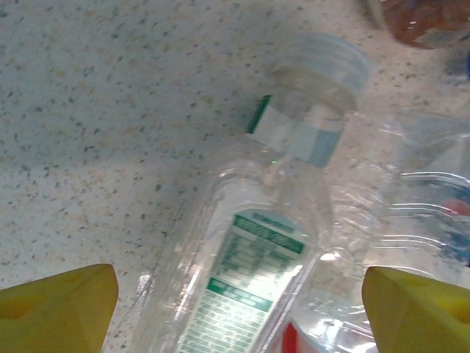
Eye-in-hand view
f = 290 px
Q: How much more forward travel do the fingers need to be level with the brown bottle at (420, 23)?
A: 0.08 metres more.
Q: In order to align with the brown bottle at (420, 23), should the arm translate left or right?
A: My answer: right.
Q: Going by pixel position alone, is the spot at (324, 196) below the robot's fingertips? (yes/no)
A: No.
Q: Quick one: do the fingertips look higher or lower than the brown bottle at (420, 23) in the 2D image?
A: The fingertips are lower in the 2D image.
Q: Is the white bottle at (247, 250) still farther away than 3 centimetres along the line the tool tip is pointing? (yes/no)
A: No.
